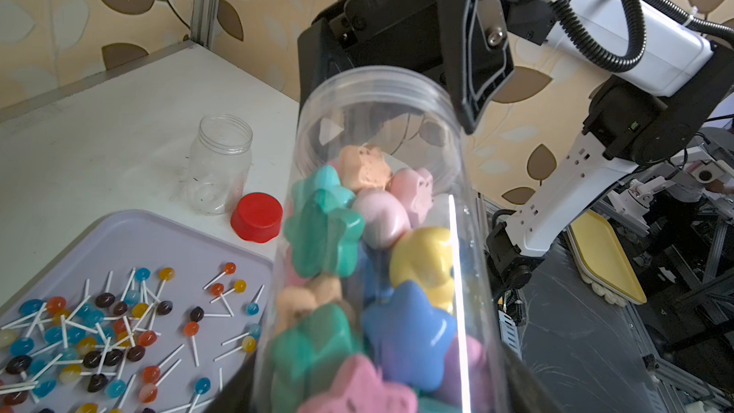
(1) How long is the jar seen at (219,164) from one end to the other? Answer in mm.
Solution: approx. 137 millimetres
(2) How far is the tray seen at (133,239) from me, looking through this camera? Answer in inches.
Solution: approx. 14.9 inches
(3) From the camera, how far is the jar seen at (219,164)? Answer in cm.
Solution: approx. 39.5 centimetres
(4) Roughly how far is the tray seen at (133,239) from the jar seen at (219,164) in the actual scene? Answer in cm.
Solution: approx. 13.1 centimetres
